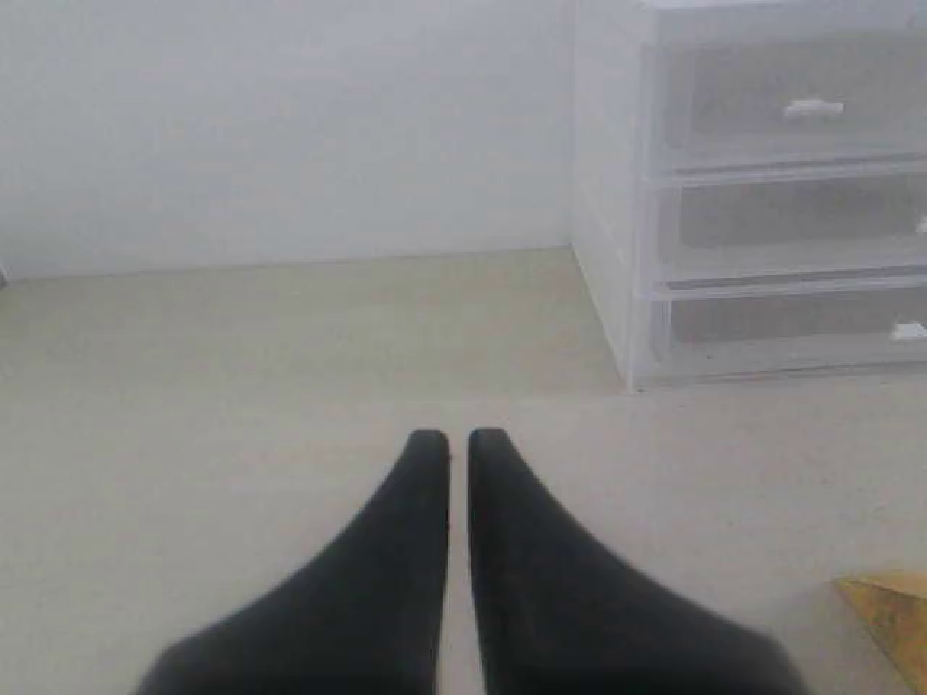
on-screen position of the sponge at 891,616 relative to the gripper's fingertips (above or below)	below
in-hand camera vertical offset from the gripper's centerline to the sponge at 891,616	down: 15.7 cm
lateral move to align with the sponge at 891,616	right: 18.3 cm
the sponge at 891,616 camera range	30.8 cm
